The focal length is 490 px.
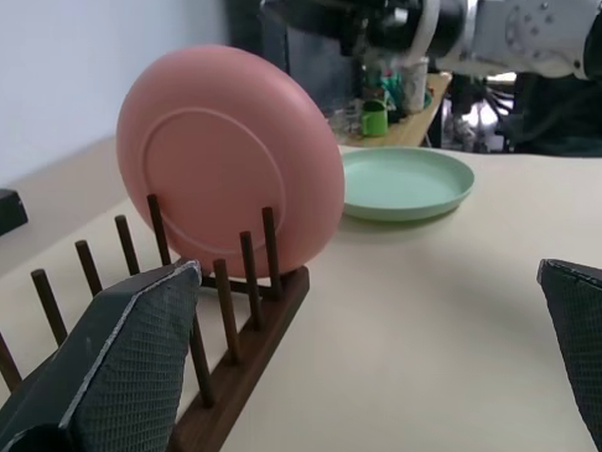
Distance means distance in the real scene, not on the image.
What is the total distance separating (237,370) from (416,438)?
0.117 m

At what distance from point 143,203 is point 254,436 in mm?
188

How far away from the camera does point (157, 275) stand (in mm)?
92

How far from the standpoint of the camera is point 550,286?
9.8cm

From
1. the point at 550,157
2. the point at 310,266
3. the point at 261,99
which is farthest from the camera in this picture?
the point at 550,157

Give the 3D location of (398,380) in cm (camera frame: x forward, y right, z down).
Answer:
(31.5, 6.4, 10.2)

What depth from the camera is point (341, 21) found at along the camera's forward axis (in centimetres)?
33.7

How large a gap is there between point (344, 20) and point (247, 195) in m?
0.138

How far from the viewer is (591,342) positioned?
80 mm

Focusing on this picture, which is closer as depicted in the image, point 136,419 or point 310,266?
point 136,419

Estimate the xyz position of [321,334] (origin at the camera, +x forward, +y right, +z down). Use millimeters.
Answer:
(364, 16, 81)

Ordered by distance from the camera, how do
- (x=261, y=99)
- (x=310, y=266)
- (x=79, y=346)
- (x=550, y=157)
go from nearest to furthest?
(x=79, y=346), (x=261, y=99), (x=310, y=266), (x=550, y=157)

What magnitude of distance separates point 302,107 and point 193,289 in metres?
0.236

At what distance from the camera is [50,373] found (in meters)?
0.064

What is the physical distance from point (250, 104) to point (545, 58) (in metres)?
0.209

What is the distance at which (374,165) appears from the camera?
2.180 feet

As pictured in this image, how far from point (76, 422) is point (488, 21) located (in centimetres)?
38.0

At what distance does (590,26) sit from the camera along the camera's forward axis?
31.2 cm

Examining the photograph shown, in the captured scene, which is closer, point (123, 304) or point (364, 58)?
point (123, 304)

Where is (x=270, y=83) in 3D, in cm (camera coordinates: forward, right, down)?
(30.8, -1.8, -8.9)

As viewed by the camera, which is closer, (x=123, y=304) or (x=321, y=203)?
(x=123, y=304)

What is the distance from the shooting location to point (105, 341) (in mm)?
67

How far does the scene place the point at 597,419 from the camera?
78 mm
